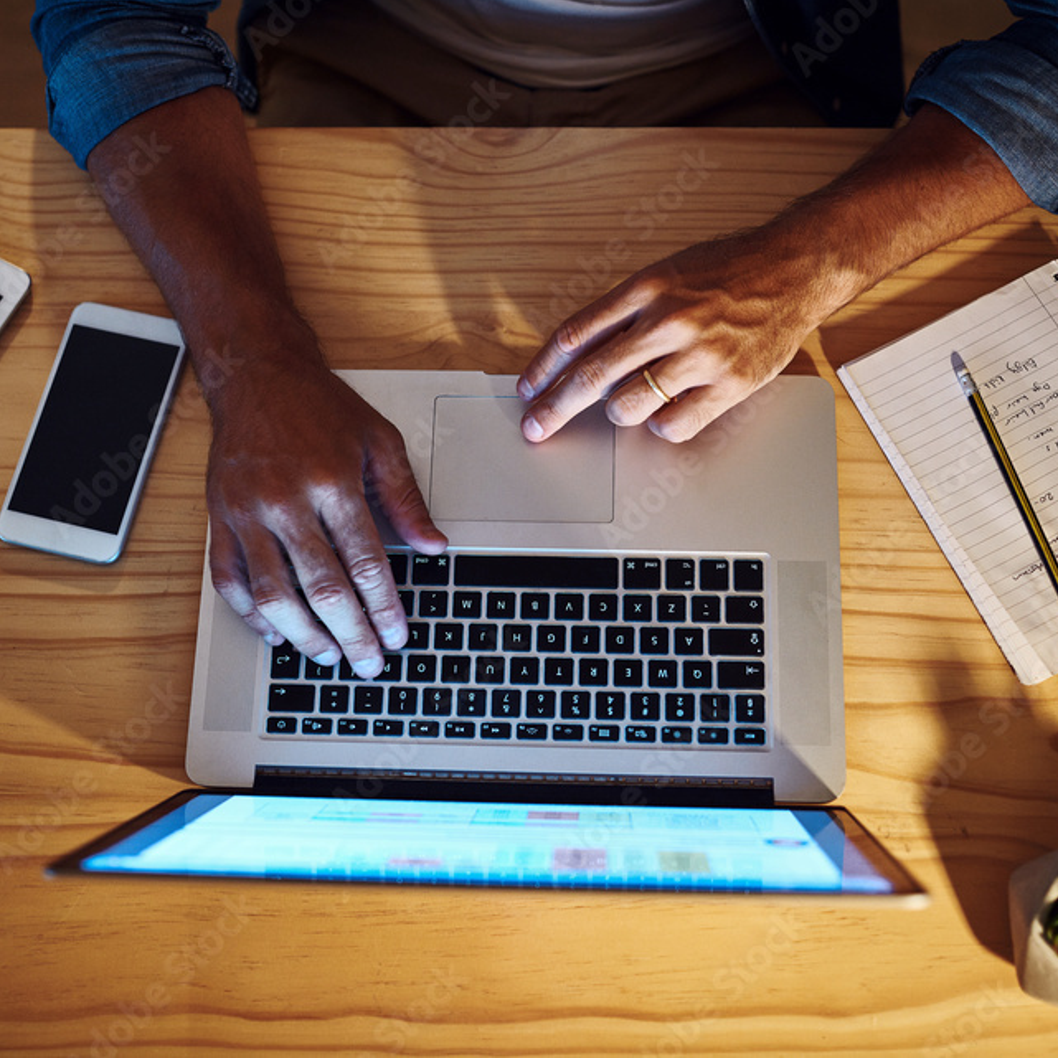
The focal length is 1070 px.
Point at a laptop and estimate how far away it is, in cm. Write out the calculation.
Pixel: (555, 675)
Edges: (53, 867), (839, 583)
Span in the image = √((839 - 53)² + (867 - 583)²) = 836 px
Physical span ≈ 43.1 cm
Distance from the camera = focal length × physical span / span in the image = 1070 × 43.1 / 836 = 55.2 cm
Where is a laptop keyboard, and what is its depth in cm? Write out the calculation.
Pixel: (548, 656)
Edges: (271, 680), (761, 636)
Span in the image = √((761 - 271)² + (680 - 636)²) = 492 px
Physical span ≈ 25.6 cm
Distance from the camera = focal length × physical span / span in the image = 1070 × 25.6 / 492 = 55.7 cm
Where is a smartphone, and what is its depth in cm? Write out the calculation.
Pixel: (94, 434)
Edges: (51, 550), (137, 312)
Span in the image = √((137 - 51)² + (550 - 312)²) = 253 px
Physical span ≈ 14.1 cm
Distance from the camera = focal length × physical span / span in the image = 1070 × 14.1 / 253 = 59.6 cm
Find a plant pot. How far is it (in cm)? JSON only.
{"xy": [1048, 961], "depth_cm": 48.8}
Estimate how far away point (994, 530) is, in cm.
56.4
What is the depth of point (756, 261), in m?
0.590
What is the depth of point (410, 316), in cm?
61.8
